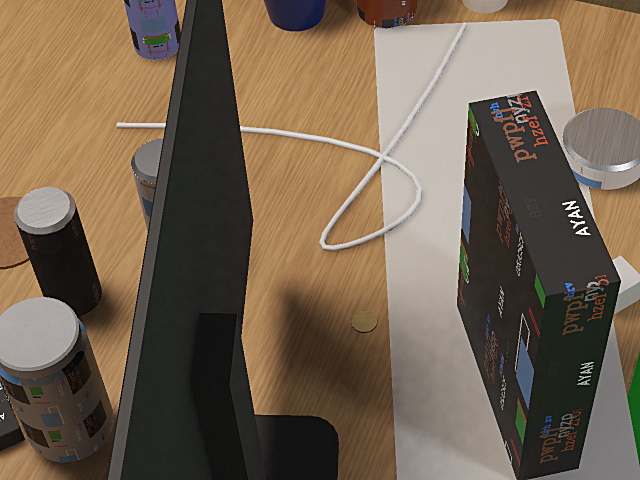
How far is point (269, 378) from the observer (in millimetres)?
1144

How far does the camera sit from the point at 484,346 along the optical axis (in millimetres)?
1093

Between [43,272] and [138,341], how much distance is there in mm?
483

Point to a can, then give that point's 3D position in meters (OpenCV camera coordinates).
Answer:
(58,248), at (-0.226, 0.007, 1.110)

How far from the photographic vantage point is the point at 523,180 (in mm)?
922

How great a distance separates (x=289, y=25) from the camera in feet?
4.631

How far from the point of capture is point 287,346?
1164 millimetres

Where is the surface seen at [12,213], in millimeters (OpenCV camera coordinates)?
(-304, -26, 1272)

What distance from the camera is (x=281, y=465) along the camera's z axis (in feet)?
3.538

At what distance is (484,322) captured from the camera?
1.074 metres

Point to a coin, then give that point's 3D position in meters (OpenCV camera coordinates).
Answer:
(364,321), at (0.041, 0.074, 1.174)

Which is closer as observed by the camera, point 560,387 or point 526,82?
point 560,387

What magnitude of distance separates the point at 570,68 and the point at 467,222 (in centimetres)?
37.3

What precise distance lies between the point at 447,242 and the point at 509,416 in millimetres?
231

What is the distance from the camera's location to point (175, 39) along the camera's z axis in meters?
1.390

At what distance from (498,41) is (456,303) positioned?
13.86 inches

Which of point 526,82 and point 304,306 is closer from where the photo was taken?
point 304,306

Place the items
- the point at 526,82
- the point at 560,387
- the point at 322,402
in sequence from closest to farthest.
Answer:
1. the point at 560,387
2. the point at 322,402
3. the point at 526,82

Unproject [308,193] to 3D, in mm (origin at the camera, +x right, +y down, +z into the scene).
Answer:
(-11, -46, 1275)
